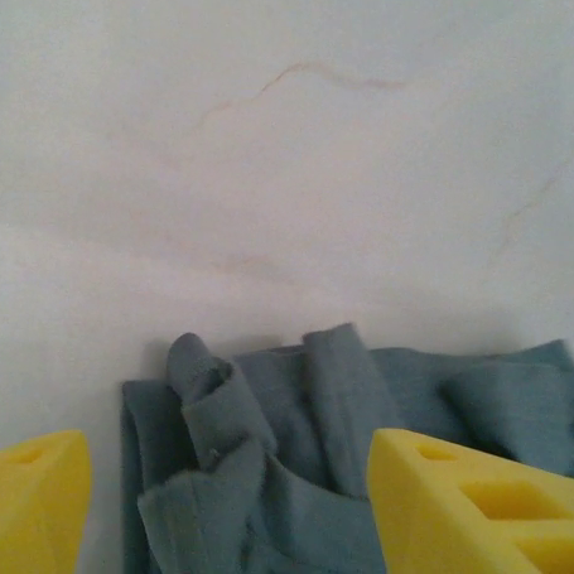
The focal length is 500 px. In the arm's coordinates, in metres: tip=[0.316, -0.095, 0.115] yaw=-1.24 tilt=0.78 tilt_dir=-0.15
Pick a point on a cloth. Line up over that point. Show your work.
Cloth: pixel (247, 448)
Going straight down, the gripper lands at: (117, 420)
Offset right in the picture: about 0.026 m
Offset up in the picture: about -0.005 m
Picture right, in the arm's axes = (cos(yaw), sin(yaw)) = (cos(-1.24), sin(-1.24)) = (0.325, -0.946)
Picture up, in the arm's axes = (-sin(yaw), cos(yaw)) = (0.946, 0.325)
Move = offset right * picture right + offset up * picture up = 0.026 * (0.325, -0.946) + (-0.005) * (0.946, 0.325) = (0.004, -0.026) m
Target = tip + move = (0.316, -0.095) + (0.004, -0.026) = (0.320, -0.121) m
Length of the move = sqrt(0.004^2 + (-0.026)^2) = 0.026 m
Lined up already (within 0.02 m)? 0.026 >= 0.02, so no
